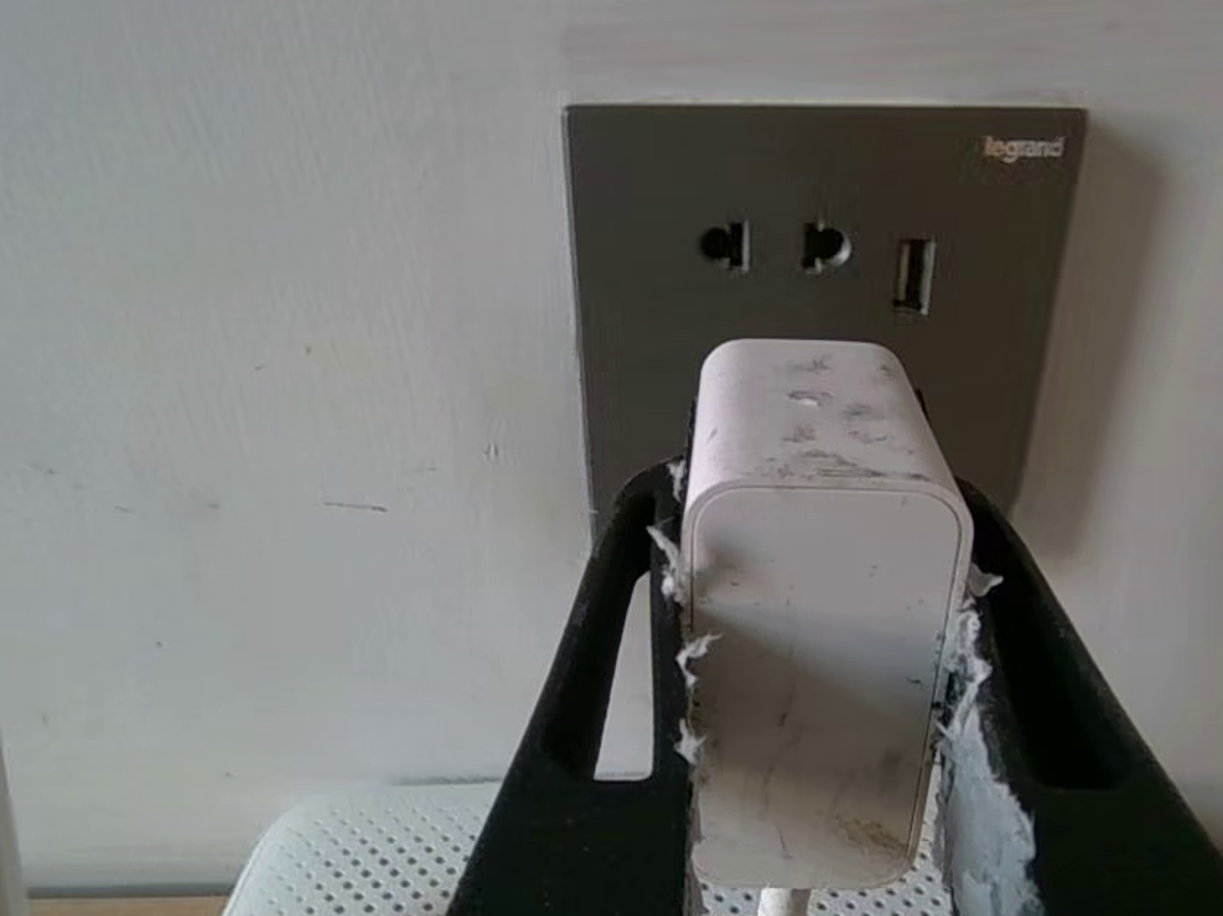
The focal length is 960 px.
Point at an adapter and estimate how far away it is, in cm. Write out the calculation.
Position in the image: (823, 613)
Edges: (684, 624), (950, 654)
Apparent span = √((950 − 684)² + (654 − 624)²) = 268 px
Actual span ≈ 2.8 cm
Distance from the camera = focal length × actual span / apparent span = 960 × 2.8 / 268 = 10.0 cm
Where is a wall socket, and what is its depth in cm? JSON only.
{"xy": [823, 290], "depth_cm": 16.9}
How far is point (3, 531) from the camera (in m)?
0.199
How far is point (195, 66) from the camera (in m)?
0.157
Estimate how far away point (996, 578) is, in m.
0.104
